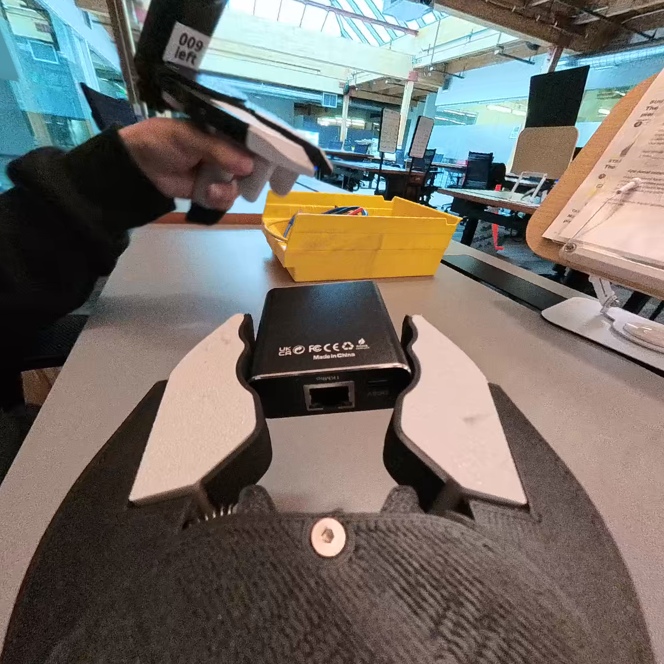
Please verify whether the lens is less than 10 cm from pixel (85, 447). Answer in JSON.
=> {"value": false}
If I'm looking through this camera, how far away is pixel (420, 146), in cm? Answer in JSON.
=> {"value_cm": 288.5}
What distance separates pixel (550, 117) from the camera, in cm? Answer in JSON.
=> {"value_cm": 154.1}
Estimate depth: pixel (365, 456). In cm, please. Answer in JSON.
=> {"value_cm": 20.4}
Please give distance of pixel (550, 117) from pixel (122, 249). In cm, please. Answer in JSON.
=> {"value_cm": 211.4}
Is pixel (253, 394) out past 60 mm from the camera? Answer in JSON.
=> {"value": true}
